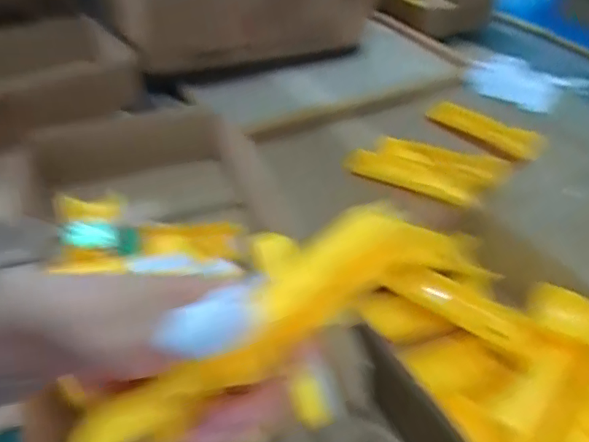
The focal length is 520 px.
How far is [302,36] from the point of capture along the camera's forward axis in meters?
0.959

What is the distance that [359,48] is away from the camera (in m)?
1.025

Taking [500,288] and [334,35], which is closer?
[500,288]

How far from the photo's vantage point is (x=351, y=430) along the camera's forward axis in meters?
0.331

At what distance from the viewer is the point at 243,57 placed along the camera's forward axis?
0.881 meters

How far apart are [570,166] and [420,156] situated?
225 millimetres

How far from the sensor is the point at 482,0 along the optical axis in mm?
1189

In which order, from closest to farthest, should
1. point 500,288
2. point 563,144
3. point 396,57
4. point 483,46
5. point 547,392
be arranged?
point 547,392
point 500,288
point 563,144
point 396,57
point 483,46

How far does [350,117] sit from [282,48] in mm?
214

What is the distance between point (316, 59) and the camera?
99.6 cm

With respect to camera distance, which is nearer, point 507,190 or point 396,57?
point 507,190

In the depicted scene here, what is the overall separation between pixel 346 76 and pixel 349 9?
13.0 cm

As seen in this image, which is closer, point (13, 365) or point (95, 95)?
point (13, 365)

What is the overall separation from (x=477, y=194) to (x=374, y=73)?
1.603 ft

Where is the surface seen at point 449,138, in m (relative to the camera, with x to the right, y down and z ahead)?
(0.270, -0.144, 0.900)

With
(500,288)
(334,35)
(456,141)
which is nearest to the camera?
(500,288)

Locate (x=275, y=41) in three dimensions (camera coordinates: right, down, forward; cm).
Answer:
(-3.4, -31.9, 92.1)

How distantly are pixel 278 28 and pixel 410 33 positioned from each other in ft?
1.137

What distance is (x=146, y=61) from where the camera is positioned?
0.744 metres

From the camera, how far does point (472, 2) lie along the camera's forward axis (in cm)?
118.8

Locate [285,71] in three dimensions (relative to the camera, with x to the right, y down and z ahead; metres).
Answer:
(-0.017, -0.278, 0.965)

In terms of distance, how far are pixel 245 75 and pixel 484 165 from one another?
43.0 centimetres

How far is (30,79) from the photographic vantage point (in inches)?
27.92
